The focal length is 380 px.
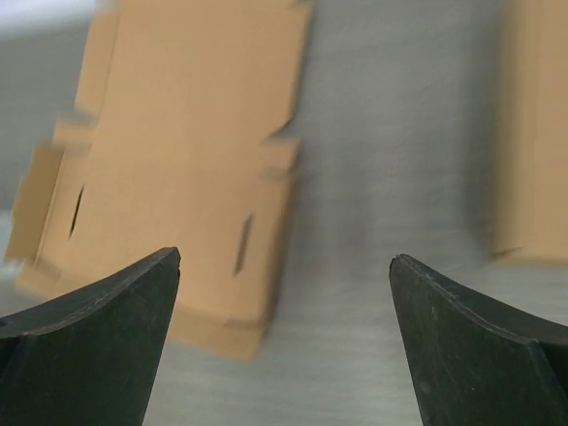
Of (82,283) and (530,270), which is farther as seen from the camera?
(82,283)

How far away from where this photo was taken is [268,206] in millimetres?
328

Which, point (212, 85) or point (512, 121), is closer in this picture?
point (512, 121)

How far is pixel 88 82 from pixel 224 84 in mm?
161

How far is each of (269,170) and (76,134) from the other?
0.753ft

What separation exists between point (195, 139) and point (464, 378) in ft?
1.041

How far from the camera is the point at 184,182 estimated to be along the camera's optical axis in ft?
1.172

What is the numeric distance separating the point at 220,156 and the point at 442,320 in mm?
280

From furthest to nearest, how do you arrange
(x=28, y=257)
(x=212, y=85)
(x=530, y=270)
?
(x=28, y=257) > (x=212, y=85) > (x=530, y=270)

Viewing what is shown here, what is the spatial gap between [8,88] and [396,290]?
0.513 metres

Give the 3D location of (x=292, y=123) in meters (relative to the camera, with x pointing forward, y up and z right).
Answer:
(0.329, 0.077, 0.007)

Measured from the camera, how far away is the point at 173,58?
0.374m

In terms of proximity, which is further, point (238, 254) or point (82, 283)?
point (82, 283)

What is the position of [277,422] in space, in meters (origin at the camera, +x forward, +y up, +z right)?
(0.306, -0.171, -0.005)

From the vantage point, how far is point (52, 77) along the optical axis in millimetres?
431

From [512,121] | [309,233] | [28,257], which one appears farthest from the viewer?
[28,257]

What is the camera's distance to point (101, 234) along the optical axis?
38.2 centimetres

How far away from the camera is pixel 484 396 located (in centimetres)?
7.8

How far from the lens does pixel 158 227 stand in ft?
1.185

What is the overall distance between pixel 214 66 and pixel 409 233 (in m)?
0.233

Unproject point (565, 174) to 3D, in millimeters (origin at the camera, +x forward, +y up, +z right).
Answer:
(207, 21, 157)

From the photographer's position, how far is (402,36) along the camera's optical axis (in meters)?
0.306

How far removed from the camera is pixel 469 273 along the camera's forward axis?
272mm
